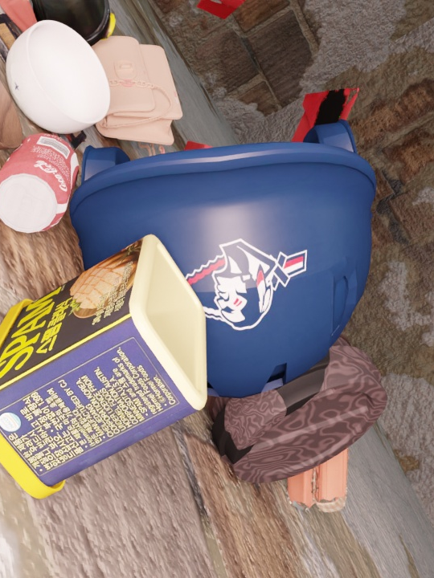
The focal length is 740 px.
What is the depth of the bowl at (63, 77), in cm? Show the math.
Edges: (57, 21), (57, 133)
Physical size ≈ 10.8 cm
Size in pixels = 133 - 21 = 112 px
Depth = focal length · physical size / size in pixels = 740 · 10.8 / 112 = 71.4 cm
